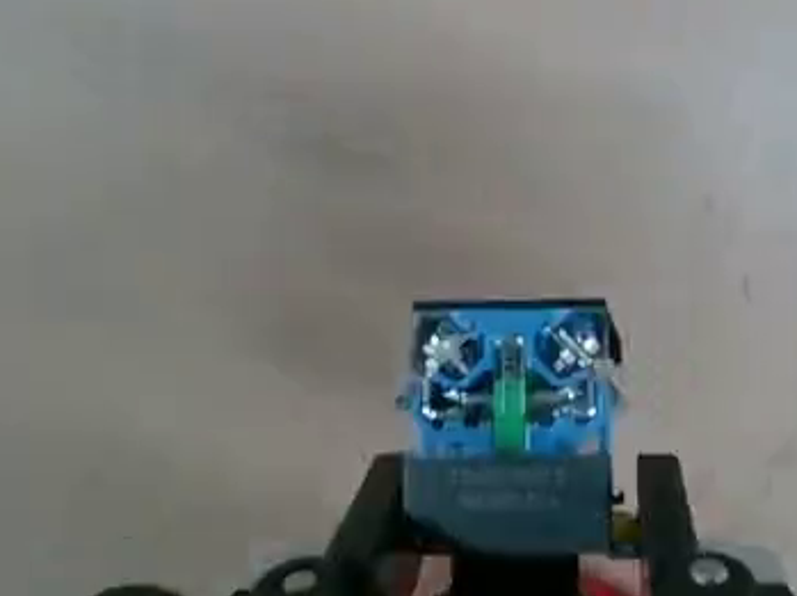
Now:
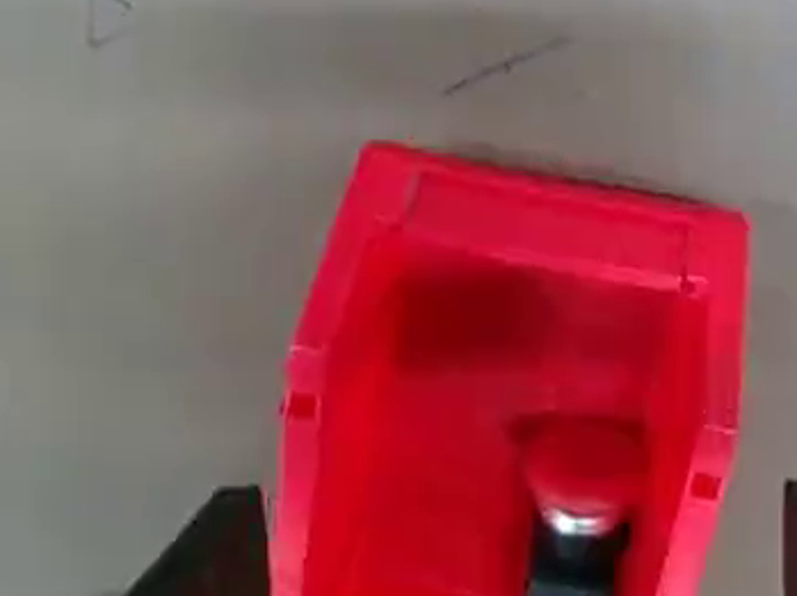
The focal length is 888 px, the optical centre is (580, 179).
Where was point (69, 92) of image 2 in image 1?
[240, 357]
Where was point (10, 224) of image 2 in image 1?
[143, 443]
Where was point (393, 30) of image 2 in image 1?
hidden
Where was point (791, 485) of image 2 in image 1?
on the gripper
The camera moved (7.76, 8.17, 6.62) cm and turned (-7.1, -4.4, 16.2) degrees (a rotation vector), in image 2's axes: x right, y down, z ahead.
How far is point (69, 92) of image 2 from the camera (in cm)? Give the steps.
In image 1: (240, 357)
Lens distortion: small
Corrected for the turn = (240, 357) rotated by (7.1, 4.4, -16.2) degrees = (367, 317)
Parallax in x = 367 − 69 = 298 px
Pixels from centre = 367 − 580 = -213 px
Depth = (focal length × move right − pixels from centre × move ahead) ÷ parallax = (888 × 7.76 − (-213) × 6.62) ÷ 298 = (6890.88 − (-1410.06)) ÷ 298 = 8300.94 ÷ 298 = 27.9 cm
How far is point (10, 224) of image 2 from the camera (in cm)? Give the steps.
In image 1: (143, 443)
Lens distortion: small
Corrected for the turn = (143, 443) rotated by (7.1, 4.4, -16.2) degrees = (307, 416)
Parallax in x = 307 − 10 = 297 px
Pixels from centre = 307 − 580 = -273 px
Depth = (focal length × move right − pixels from centre × move ahead) ÷ parallax = (888 × 7.76 − (-273) × 6.62) ÷ 297 = (6890.88 − (-1807.26)) ÷ 297 = 8698.14 ÷ 297 = 29.3 cm
